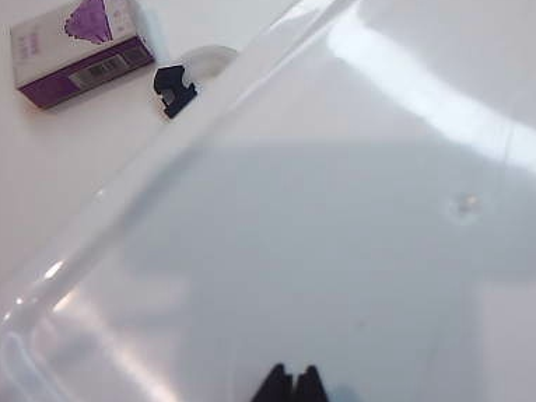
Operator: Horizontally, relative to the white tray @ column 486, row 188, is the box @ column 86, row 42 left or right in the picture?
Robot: Left.
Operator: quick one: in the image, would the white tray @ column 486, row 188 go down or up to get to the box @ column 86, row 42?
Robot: Up.
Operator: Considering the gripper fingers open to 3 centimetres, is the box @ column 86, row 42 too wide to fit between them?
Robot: Yes.
